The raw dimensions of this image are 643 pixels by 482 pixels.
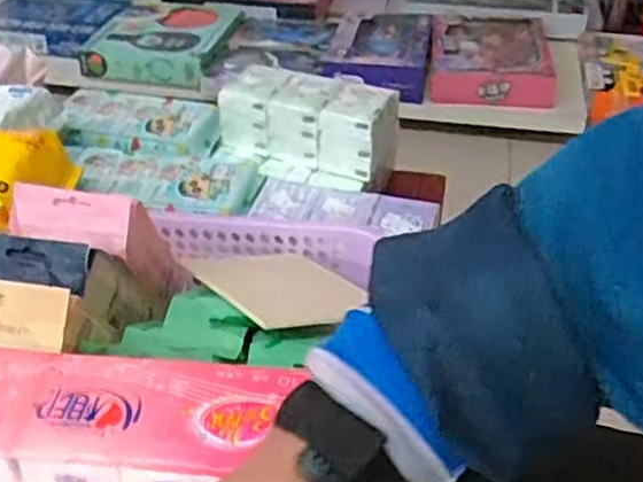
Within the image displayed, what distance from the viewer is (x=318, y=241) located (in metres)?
0.679

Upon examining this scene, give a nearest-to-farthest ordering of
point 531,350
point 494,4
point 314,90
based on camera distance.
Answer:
point 531,350 → point 314,90 → point 494,4

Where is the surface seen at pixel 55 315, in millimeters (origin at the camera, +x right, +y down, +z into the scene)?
(-158, 44, 466)

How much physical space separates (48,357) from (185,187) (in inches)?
11.70

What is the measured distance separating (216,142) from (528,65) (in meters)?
1.188

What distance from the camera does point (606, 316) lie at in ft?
0.935

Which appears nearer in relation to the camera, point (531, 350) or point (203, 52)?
point (531, 350)

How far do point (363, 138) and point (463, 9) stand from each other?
4.983 ft

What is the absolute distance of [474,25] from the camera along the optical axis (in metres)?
2.026

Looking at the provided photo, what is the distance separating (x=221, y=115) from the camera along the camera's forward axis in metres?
0.797

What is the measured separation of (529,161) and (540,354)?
158.6 centimetres

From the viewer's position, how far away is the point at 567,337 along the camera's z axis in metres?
0.287

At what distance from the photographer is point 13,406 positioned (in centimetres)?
41.8

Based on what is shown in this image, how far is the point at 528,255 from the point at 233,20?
2.033m

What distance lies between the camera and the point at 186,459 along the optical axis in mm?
395

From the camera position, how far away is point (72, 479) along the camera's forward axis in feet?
1.322

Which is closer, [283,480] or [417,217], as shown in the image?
[283,480]

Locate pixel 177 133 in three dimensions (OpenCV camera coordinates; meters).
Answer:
(-0.145, -0.108, 0.791)

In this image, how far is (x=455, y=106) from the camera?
1.799 metres

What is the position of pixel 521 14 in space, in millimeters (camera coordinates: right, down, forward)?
(526, -596, 2073)

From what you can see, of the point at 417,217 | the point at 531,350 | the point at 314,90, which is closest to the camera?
the point at 531,350

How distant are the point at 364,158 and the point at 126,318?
27.7 cm

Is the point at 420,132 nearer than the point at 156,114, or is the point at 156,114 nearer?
the point at 156,114
